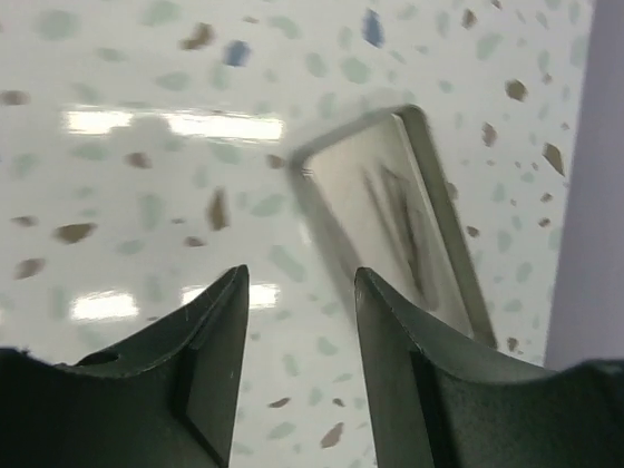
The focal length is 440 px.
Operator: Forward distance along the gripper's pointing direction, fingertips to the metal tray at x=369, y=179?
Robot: 12.8 cm
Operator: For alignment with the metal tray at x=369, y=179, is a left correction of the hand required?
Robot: No
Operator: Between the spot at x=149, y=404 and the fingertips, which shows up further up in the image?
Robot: The fingertips
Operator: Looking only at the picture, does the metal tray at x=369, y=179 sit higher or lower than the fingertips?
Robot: Higher
